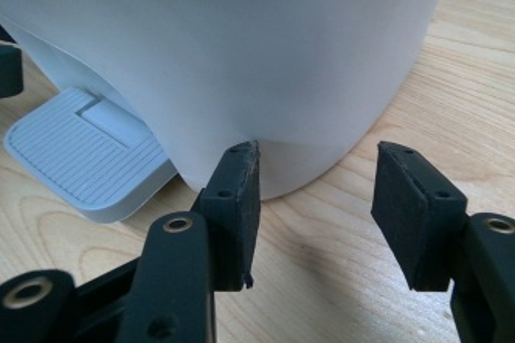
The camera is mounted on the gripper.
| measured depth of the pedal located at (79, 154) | 13 centimeters |
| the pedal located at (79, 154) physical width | 4 centimeters |
